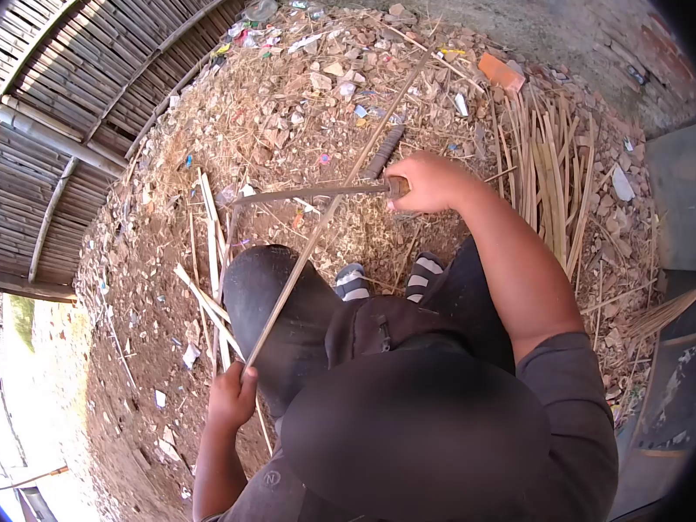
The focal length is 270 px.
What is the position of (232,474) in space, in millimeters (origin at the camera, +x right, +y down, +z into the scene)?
(-175, 343, 293)

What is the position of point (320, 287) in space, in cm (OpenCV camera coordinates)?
(-4.6, 4.5, 45.0)

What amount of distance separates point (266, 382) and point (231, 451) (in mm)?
142

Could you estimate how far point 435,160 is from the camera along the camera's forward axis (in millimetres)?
331

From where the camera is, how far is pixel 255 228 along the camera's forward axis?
91.4cm

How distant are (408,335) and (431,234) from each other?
54.6 cm

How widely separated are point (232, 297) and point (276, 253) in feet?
0.347

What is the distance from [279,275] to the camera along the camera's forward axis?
42.3 cm

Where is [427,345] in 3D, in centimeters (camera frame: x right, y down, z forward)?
(8.4, 8.8, 26.1)

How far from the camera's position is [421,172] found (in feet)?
1.101

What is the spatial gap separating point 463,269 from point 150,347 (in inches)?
49.15

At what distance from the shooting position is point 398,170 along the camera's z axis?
364 mm

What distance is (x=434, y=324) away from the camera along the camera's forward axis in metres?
0.313

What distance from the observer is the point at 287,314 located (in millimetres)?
407

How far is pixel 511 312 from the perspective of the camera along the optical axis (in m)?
0.289

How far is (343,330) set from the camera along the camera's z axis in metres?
0.337

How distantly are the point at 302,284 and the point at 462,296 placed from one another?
10.05 inches

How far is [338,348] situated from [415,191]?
0.746ft
